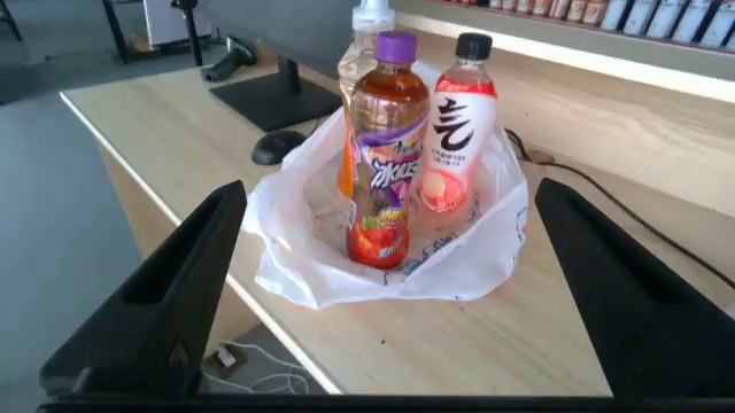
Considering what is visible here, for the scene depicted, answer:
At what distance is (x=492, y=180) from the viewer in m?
0.397

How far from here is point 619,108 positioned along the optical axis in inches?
19.38

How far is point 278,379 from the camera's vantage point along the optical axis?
46.80 inches

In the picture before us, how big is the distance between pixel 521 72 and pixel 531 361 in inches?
16.58

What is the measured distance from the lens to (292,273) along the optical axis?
0.320 m

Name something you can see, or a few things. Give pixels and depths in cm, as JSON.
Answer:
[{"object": "bottles", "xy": [385, 172], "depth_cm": 29.7}]

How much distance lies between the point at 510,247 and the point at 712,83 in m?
0.248

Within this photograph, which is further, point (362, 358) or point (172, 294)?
point (362, 358)

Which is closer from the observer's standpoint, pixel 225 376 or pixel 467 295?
pixel 467 295

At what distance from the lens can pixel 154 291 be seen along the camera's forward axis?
8.0 cm

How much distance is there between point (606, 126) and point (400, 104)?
0.394 metres

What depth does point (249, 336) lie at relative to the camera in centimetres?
131.2

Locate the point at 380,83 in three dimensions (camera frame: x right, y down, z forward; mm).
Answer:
(9, -87, 266)

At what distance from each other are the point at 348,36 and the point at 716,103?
0.424m

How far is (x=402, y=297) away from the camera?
1.052 feet

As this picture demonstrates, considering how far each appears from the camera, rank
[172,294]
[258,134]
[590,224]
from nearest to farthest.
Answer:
[172,294] < [590,224] < [258,134]

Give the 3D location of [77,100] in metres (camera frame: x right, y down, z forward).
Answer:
(-0.535, -0.200, 0.700)

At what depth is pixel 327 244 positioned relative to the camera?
1.272ft
